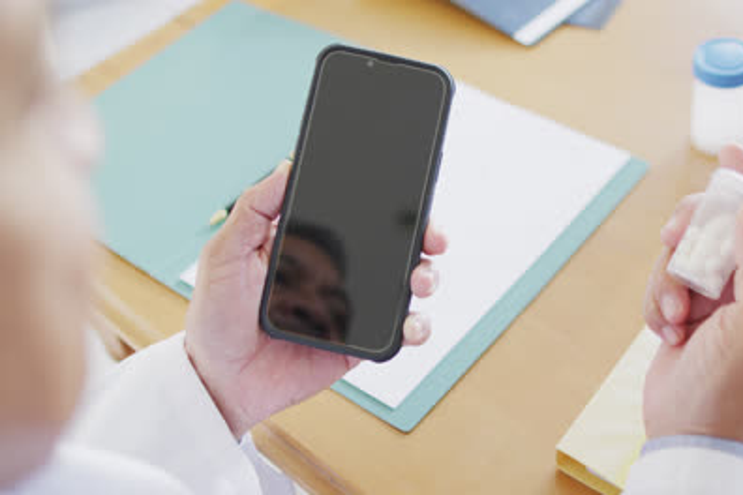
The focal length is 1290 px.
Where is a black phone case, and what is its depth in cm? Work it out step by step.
Pixel: (421, 218)
Edges: (334, 349), (391, 57)
Size in the image = √((391 - 334)² + (349 - 57)²) = 298 px
Physical size ≈ 15.3 cm
Depth = focal length × physical size / size in the image = 1290 × 15.3 / 298 = 66.2 cm
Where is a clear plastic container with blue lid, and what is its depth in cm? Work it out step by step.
Pixel: (723, 92)
Edges: (713, 154), (730, 38)
Size in the image = √((730 - 713)² + (154 - 38)²) = 117 px
Physical size ≈ 7.0 cm
Depth = focal length × physical size / size in the image = 1290 × 7.0 / 117 = 77.2 cm
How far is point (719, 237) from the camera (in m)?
0.643
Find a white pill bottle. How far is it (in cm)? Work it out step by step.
Pixel: (713, 235)
Edges: (693, 289), (738, 173)
Size in the image = √((738 - 693)² + (289 - 173)²) = 124 px
Physical size ≈ 6.3 cm
Depth = focal length × physical size / size in the image = 1290 × 6.3 / 124 = 65.5 cm
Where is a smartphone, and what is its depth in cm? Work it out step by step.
Pixel: (357, 203)
Edges: (327, 349), (391, 57)
Size in the image = √((391 - 327)² + (349 - 57)²) = 299 px
Physical size ≈ 15.8 cm
Depth = focal length × physical size / size in the image = 1290 × 15.8 / 299 = 68.2 cm
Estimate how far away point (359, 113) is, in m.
0.685
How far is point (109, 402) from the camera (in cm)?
68.0
